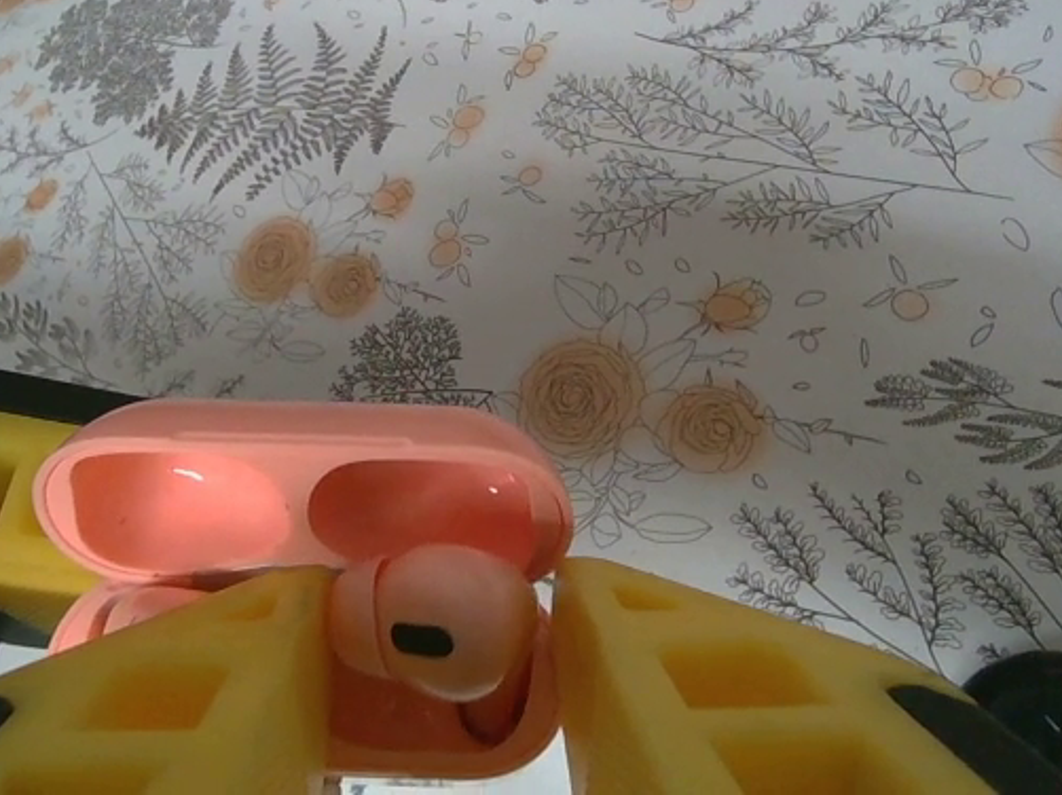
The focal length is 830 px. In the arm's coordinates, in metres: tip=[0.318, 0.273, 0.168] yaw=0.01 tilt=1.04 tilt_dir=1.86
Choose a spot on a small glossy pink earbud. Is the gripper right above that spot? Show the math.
Small glossy pink earbud: pixel (436, 616)
Where the gripper would land: (446, 601)
Offset right in the picture: about 0.003 m
Offset up in the picture: about -0.003 m
Picture right, in the arm's axes = (cos(yaw), sin(yaw)) = (cos(0.01), sin(0.01)) = (1.000, 0.010)
Picture up, in the arm's axes = (-sin(yaw), cos(yaw)) = (-0.010, 1.000)
Move = offset right * picture right + offset up * picture up = 0.003 * (1.000, 0.010) + (-0.003) * (-0.010, 1.000) = (0.003, -0.003) m
Target = tip + move = (0.318, 0.273) + (0.003, -0.003) = (0.321, 0.270) m
Length of the move = sqrt(0.003^2 + (-0.003)^2) = 0.004 m
Lined up (within 0.02 m)? 0.004 < 0.02, so yes
